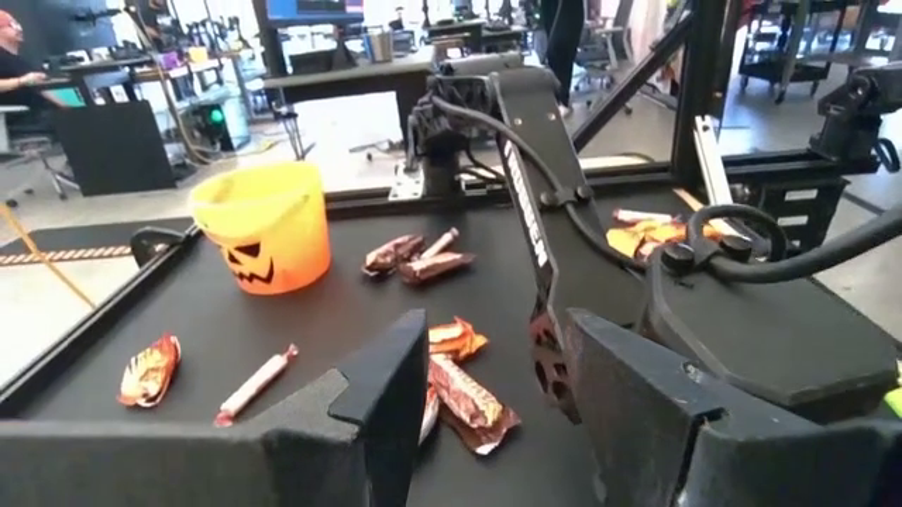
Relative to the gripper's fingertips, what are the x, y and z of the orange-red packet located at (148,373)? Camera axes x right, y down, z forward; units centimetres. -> -27.3, 8.1, 27.9
